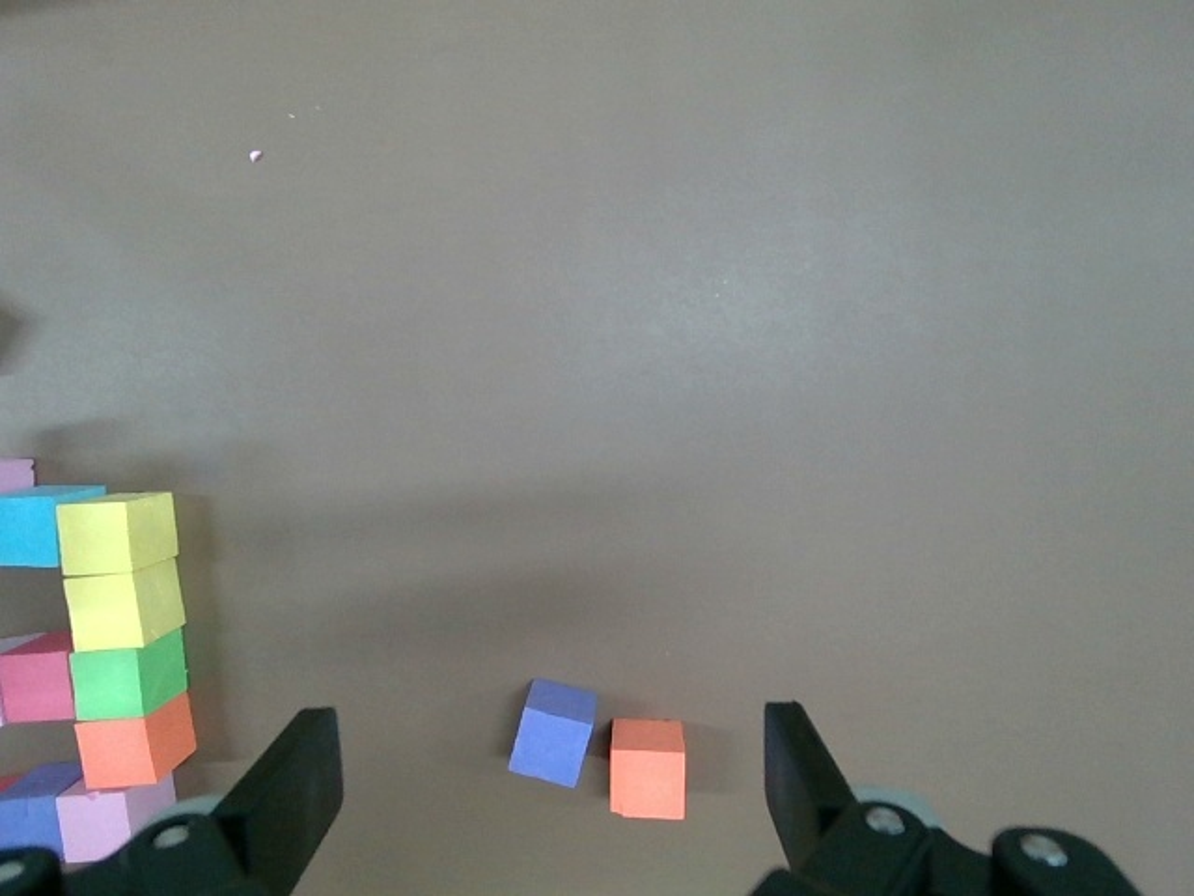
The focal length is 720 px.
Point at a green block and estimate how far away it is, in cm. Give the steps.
Position in the image: (125, 682)
Opposite edges: (124, 649), (139, 716)
Apparent span = sqrt((139 - 124)^2 + (716 - 649)^2) = 69 px
True span ≈ 5.8 cm
Depth = focal length * true span / apparent span = 720 * 5.8 / 69 = 60.5 cm
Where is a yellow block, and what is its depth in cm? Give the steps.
Position in the image: (114, 532)
Opposite edges: (114, 496), (121, 572)
Apparent span = sqrt((121 - 114)^2 + (572 - 496)^2) = 76 px
True span ≈ 6.3 cm
Depth = focal length * true span / apparent span = 720 * 6.3 / 76 = 59.7 cm
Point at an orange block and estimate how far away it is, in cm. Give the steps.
Position in the image: (648, 745)
Opposite edges: (610, 769), (683, 769)
Apparent span = 683 - 610 = 73 px
True span ≈ 6.0 cm
Depth = focal length * true span / apparent span = 720 * 6.0 / 73 = 59.2 cm
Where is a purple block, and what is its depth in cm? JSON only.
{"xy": [97, 820], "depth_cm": 60.4}
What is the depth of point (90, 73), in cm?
61.3
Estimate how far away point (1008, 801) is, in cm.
64.7
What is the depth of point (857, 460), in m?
0.622
